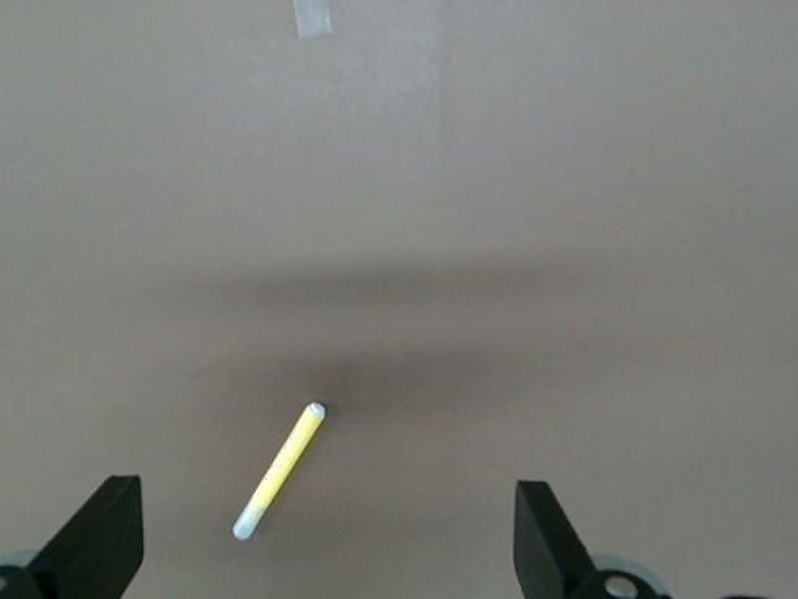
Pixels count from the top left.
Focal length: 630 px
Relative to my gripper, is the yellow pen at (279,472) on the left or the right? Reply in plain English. Hmm, left.
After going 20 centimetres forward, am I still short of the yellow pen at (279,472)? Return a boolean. True
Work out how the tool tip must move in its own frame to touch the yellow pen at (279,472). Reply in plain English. It's 6.3 centimetres to the left, 14.1 centimetres down and 32.7 centimetres forward.
